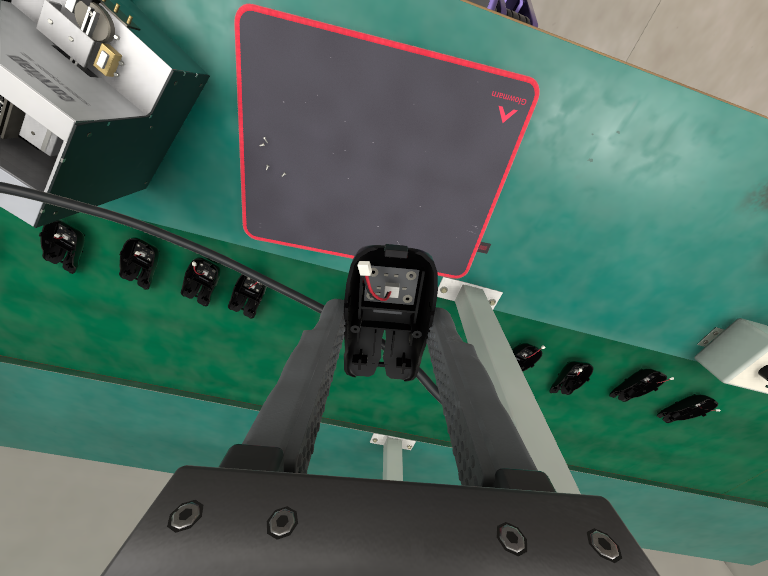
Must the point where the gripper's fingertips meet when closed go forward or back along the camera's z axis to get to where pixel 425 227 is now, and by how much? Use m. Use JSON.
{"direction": "forward", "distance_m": 0.254}

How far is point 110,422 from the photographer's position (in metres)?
0.684

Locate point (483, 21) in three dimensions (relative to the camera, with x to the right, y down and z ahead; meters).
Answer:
(0.101, -0.271, 0.308)

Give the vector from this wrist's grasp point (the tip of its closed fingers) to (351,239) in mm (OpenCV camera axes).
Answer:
(-48, -86, 266)

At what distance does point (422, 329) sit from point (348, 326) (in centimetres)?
4.1

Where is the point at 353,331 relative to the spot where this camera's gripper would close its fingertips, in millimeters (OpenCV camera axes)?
(-18, 7, -6)

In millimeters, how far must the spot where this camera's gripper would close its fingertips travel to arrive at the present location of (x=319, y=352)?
61

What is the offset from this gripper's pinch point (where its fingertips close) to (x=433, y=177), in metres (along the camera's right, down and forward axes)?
(0.061, -0.157, 0.219)

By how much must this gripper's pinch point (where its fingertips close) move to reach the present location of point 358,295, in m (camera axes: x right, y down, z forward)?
(-0.016, -0.012, -0.001)

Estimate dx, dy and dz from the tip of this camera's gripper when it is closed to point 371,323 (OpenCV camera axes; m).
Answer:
(-0.009, 0.004, 0.008)

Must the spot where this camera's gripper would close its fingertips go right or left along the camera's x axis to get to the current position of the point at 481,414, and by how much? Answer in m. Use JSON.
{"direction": "right", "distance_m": 0.027}

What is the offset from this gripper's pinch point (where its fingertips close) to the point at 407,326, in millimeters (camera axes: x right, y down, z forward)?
(12, 6, 9)

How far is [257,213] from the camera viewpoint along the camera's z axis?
417 millimetres

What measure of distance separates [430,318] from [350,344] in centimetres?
5.8

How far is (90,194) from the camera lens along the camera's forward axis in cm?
31.0

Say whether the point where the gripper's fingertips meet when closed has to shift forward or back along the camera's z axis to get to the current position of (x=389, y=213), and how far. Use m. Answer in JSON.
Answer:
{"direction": "forward", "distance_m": 0.245}

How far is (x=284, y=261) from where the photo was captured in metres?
0.472

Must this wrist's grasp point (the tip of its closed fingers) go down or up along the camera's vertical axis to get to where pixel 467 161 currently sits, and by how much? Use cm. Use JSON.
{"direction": "up", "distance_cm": 17.3}

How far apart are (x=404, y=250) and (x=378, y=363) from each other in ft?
0.292

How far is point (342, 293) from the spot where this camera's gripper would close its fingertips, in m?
0.341
